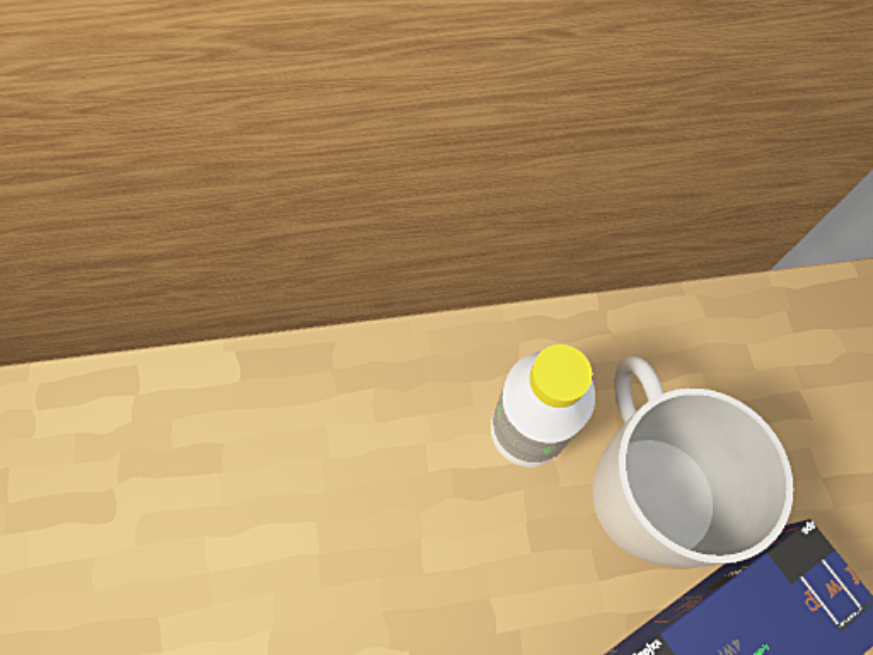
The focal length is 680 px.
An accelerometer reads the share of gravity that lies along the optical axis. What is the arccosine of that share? 23 deg
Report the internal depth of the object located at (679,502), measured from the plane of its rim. 8.1 centimeters
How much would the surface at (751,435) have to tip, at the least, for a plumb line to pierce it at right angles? 89 deg
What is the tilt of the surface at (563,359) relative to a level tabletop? 0 deg
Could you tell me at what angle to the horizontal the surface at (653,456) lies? 0 deg
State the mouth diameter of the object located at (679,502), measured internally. 8.4 centimeters
